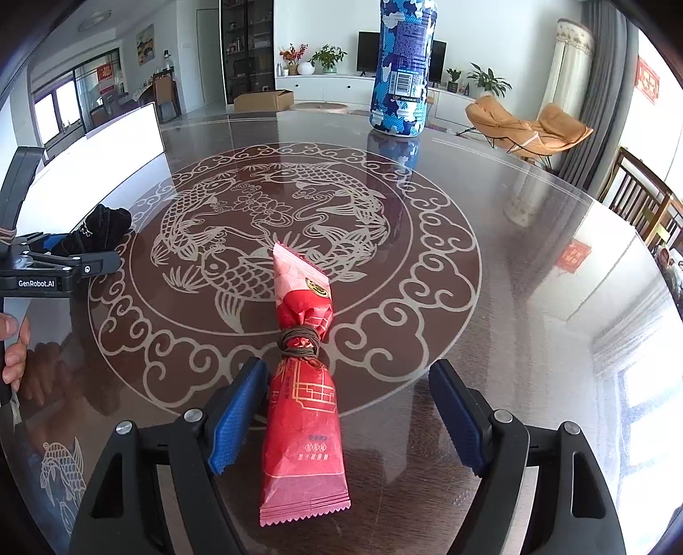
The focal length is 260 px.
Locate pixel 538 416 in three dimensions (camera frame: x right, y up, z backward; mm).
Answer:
(109, -70, -108)

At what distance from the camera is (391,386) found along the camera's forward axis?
0.403 feet

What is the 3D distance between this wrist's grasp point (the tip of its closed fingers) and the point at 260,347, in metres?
0.05

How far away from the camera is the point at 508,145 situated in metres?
1.29

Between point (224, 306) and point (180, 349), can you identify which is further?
point (224, 306)

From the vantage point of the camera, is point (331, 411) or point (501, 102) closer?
point (331, 411)

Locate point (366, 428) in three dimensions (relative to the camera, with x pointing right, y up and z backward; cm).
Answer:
(0.9, -6.2, -10.9)

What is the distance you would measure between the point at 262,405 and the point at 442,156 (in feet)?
1.20

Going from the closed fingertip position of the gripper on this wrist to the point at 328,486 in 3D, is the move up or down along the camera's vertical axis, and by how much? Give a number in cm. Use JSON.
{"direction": "down", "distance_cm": 3.1}

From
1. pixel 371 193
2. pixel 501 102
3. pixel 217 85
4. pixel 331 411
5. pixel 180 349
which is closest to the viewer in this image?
pixel 331 411

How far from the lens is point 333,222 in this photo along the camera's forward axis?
0.656 feet

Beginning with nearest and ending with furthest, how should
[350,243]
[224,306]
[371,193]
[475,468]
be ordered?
[475,468], [224,306], [350,243], [371,193]

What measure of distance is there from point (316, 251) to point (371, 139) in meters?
0.26

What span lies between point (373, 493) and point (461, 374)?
76 mm

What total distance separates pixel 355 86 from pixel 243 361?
289.8 centimetres

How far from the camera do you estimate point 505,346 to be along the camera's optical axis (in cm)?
13.8

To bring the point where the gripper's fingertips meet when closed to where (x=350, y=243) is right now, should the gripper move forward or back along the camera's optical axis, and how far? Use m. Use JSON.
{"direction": "forward", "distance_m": 0.057}

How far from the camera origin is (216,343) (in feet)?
0.43

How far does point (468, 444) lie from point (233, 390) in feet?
0.28

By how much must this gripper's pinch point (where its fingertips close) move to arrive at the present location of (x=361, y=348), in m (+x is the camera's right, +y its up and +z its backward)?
(0.007, 0.008, -0.006)

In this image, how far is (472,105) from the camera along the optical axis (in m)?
1.41

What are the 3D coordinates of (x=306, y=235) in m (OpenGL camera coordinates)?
(-0.029, 0.043, -0.190)

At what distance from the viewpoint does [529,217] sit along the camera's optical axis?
0.24 metres

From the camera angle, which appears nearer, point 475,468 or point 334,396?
point 475,468

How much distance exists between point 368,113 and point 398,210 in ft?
8.54

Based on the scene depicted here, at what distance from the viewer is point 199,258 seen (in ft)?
0.56

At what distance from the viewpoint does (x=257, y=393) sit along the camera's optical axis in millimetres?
101
